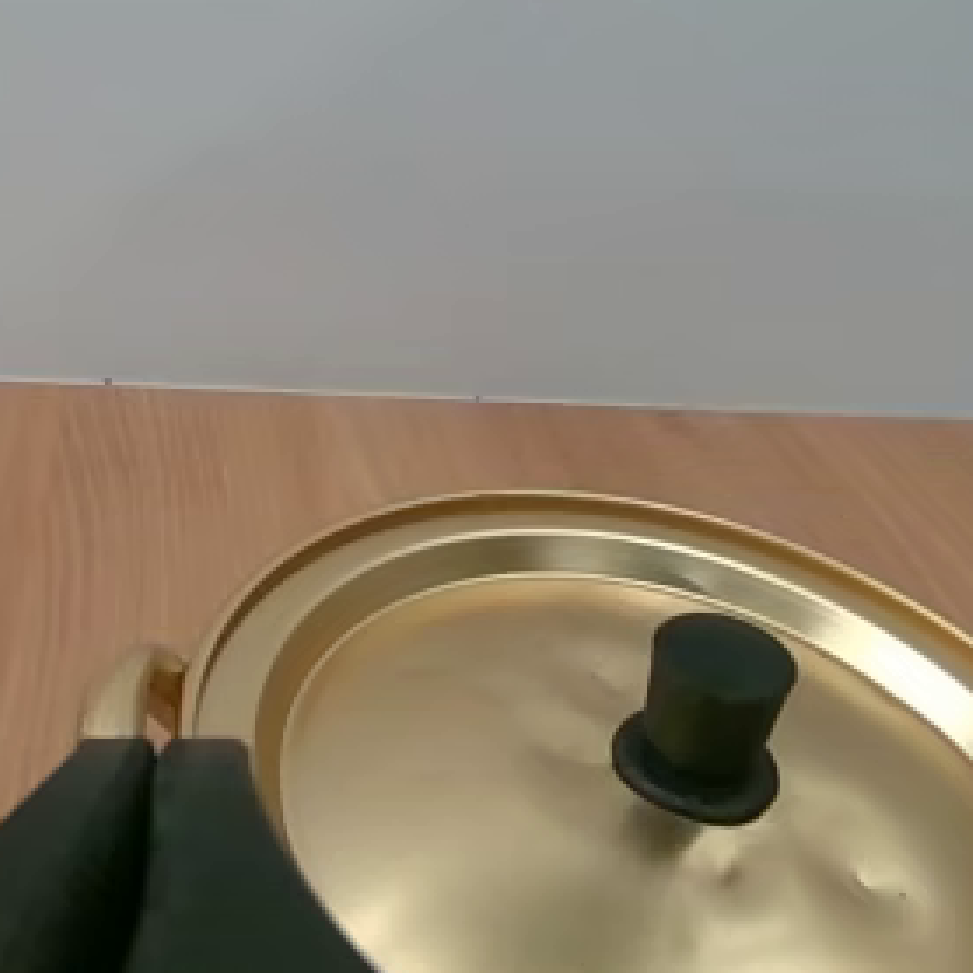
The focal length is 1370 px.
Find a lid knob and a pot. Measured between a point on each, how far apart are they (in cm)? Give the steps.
Lid knob: pixel (691, 754), depth ≈ 21.2 cm
Pot: pixel (785, 887), depth ≈ 20.2 cm
Gap in the image plane ≈ 2.1 cm
Depth gap = 21.2 − 20.2 = 1.0 cm
Straight-line distance = √(gap in the image plane² + depth gap²) = √(2.1² + 1.0²) = 2.3 cm
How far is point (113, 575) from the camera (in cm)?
38.7
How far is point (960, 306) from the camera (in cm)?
50.9
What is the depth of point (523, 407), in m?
0.502
